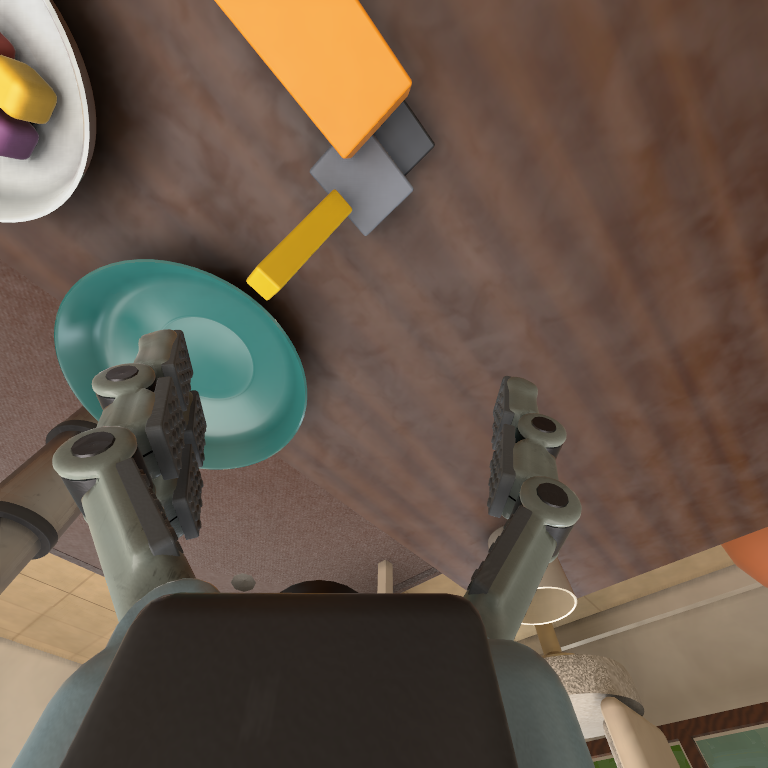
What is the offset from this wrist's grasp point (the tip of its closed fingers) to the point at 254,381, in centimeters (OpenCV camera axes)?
(-12.2, -0.4, 23.6)

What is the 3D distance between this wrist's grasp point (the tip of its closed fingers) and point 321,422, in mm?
284

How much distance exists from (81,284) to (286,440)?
211 millimetres

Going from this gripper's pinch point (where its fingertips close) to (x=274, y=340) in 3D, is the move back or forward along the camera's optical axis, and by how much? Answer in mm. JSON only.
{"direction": "forward", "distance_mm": 201}

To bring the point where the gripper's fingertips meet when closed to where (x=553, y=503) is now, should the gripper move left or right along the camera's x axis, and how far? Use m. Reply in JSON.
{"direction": "right", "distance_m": 0.055}

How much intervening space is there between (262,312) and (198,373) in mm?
116

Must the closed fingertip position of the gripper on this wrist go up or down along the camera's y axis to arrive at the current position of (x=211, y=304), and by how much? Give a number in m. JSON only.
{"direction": "up", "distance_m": 0.074}

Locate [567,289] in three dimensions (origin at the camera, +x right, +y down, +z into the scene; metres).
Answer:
(0.169, -0.087, 0.335)

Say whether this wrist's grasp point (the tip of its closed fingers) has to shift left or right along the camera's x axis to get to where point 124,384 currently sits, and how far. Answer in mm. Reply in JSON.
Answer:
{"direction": "left", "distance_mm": 57}

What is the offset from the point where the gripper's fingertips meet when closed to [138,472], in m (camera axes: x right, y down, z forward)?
(-0.037, 0.017, -0.070)

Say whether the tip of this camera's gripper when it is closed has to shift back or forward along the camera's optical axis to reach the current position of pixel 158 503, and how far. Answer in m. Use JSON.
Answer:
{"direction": "back", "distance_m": 0.074}

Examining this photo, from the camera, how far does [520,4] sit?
23.6cm

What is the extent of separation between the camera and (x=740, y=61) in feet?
0.821

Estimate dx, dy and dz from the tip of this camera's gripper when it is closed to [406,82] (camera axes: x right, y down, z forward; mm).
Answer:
(26, -169, 56)

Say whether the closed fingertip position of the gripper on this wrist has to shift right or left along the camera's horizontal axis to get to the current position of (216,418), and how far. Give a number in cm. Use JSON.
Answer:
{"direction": "left", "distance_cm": 17.1}

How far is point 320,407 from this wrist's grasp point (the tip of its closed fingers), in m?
0.271

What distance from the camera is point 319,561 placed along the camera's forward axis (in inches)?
84.36

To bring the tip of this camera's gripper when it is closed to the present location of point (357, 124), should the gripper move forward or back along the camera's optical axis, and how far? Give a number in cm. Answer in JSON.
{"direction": "forward", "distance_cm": 6.7}

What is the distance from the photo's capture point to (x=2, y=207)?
0.886ft

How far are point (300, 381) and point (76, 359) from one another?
204mm
